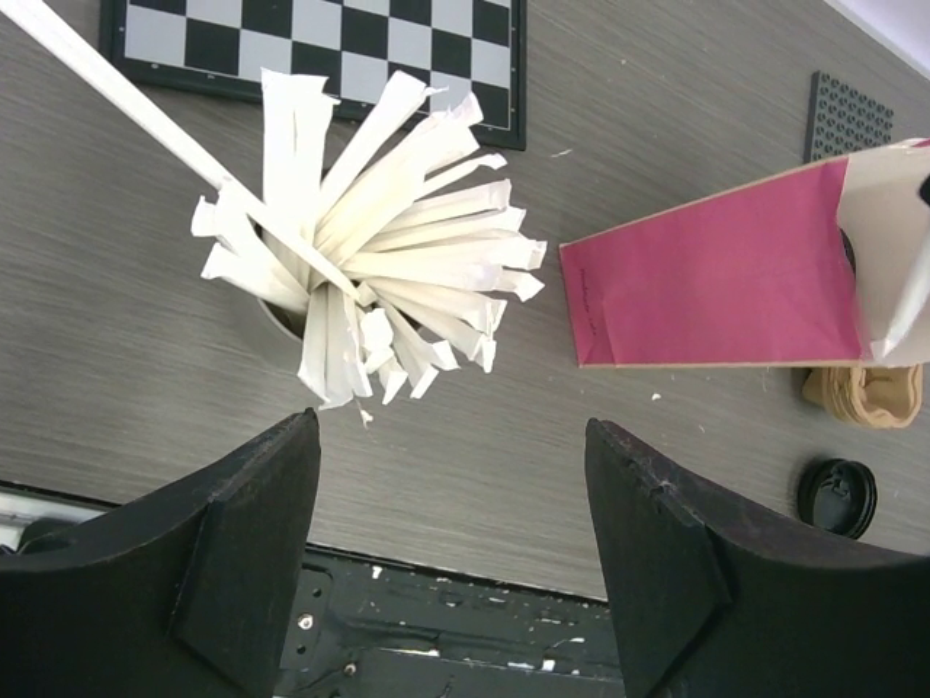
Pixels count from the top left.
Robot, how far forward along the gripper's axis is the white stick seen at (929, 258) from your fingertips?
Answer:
Approx. 0.126 metres.
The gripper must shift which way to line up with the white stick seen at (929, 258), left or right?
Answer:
Right.
